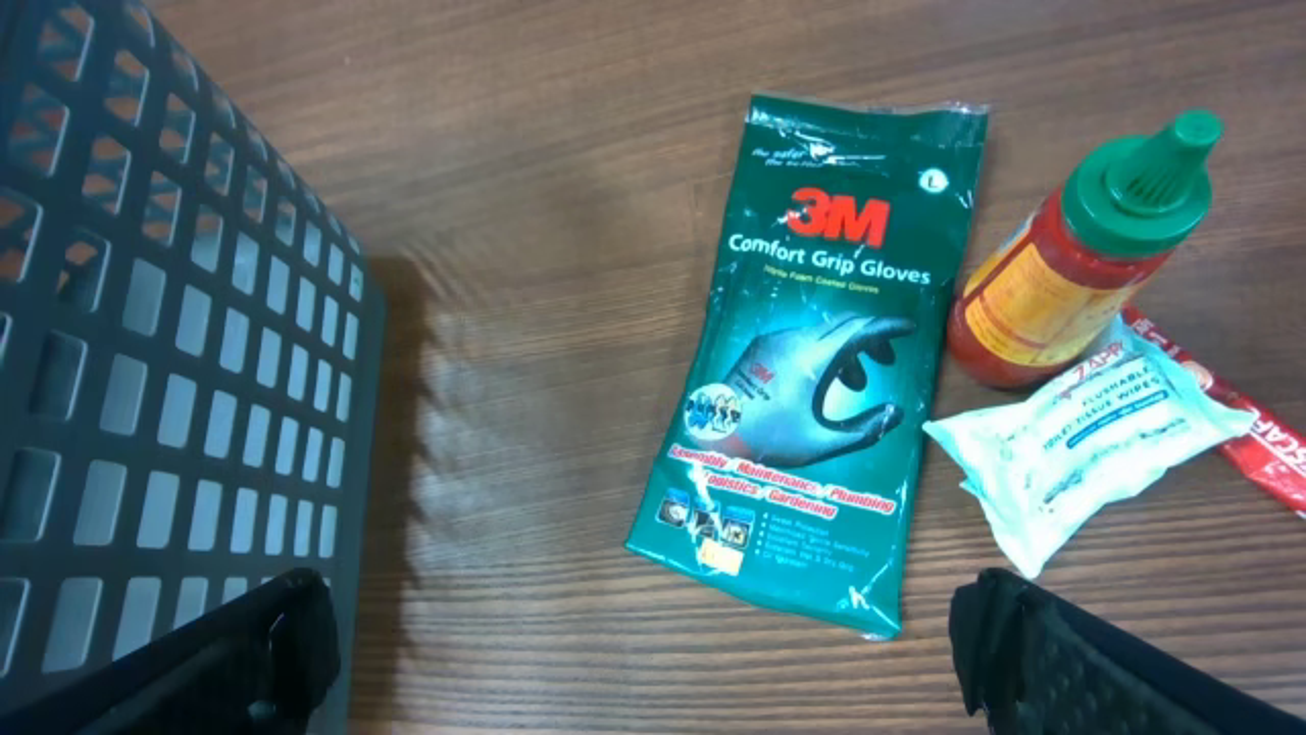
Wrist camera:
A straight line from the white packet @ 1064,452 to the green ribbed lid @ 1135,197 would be 14 cm long.
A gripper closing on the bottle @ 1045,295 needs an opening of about 5 cm.
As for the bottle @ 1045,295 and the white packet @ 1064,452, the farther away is the white packet.
